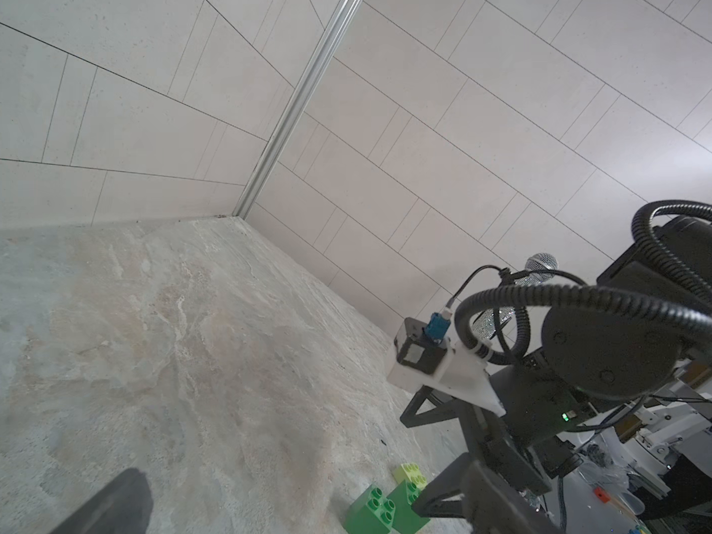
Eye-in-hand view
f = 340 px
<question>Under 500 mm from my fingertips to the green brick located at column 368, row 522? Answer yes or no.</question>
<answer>yes</answer>
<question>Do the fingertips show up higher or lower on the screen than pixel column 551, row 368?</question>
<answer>lower</answer>
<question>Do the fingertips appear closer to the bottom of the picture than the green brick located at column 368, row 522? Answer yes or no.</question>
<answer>no</answer>
